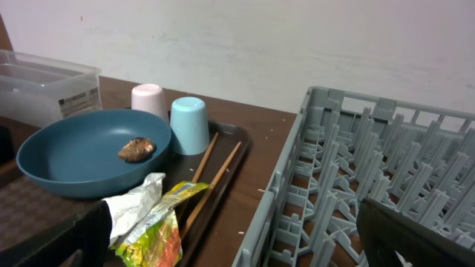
TCP proximity winner the white tissue near (130, 205) vs the large dark blue plate near (68, 159):
the white tissue
